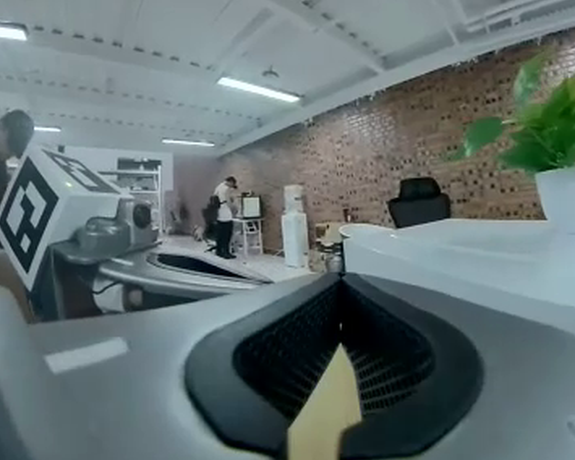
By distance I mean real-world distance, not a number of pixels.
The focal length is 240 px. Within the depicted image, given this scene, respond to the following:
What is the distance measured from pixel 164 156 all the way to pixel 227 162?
1693 mm

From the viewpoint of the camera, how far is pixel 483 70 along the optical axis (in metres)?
1.687

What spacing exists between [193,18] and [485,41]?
10.339ft

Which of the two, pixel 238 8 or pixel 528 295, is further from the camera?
pixel 238 8

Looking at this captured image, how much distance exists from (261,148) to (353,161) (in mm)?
2526

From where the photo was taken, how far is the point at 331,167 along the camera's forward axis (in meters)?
3.668

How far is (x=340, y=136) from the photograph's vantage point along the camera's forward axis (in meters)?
3.419

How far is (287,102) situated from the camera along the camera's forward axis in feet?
13.492

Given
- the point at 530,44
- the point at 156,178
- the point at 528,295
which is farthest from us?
the point at 156,178

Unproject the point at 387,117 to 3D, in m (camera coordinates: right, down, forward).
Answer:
(1.277, -1.433, 2.746)

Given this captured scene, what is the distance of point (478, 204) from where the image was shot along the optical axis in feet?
6.891

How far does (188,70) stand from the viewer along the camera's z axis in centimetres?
283.4

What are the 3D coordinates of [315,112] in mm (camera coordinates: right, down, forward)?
(405, -1928, 3734)

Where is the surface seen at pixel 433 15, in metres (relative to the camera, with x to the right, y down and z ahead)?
(1.471, -2.228, 1.621)

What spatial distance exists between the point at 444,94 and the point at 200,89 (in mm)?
3649

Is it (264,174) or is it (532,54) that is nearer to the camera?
(532,54)

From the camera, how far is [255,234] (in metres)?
5.411

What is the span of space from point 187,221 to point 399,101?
486.2 cm

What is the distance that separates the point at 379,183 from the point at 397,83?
4.529ft

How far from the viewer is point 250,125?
4944 millimetres

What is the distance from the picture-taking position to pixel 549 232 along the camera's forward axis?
223 mm

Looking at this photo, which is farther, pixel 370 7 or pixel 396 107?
pixel 396 107

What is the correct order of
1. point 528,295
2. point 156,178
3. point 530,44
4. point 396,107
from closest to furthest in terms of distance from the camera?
1. point 528,295
2. point 530,44
3. point 396,107
4. point 156,178
